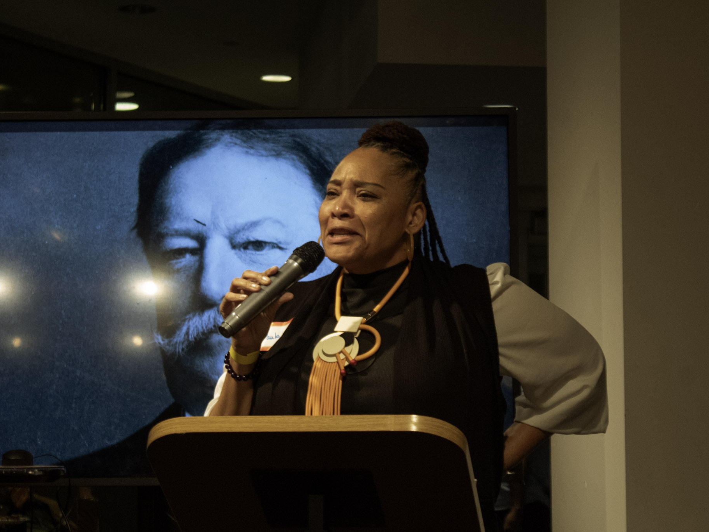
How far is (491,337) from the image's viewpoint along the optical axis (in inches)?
61.1

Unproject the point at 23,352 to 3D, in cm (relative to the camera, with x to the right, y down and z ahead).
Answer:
(-102, 27, 249)

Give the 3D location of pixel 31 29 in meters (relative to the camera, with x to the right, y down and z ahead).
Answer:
(-1.82, -1.33, 4.53)

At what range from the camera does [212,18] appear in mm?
4573

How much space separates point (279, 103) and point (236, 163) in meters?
3.43

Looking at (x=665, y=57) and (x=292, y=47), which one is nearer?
(x=665, y=57)

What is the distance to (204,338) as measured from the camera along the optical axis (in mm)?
2490

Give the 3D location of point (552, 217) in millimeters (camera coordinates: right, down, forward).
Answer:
(596, -145, 2404)

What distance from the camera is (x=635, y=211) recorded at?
1.88 metres

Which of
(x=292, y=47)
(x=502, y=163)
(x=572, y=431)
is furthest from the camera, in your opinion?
(x=292, y=47)

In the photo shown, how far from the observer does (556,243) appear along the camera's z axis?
7.70 feet

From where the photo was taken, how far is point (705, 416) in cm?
185

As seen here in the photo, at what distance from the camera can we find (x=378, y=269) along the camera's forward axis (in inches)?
64.6

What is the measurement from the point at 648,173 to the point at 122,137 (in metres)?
1.60

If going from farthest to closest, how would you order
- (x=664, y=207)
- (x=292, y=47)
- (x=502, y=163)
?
1. (x=292, y=47)
2. (x=502, y=163)
3. (x=664, y=207)

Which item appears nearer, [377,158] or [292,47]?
[377,158]

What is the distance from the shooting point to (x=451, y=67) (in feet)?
11.4

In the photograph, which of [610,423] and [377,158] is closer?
[377,158]

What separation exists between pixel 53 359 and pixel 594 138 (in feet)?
5.65

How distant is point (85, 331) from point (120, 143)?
1.99 feet

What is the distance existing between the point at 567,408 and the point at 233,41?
3.89 m

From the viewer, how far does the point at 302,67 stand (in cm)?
506

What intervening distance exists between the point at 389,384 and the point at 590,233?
0.88m
